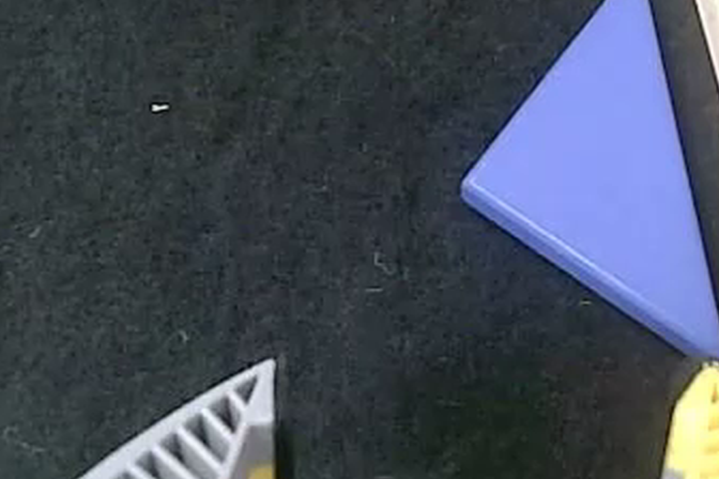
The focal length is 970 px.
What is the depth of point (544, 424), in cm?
14.6
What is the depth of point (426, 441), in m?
0.148
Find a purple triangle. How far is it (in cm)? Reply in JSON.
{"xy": [604, 170], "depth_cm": 15.1}
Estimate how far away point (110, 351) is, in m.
0.160
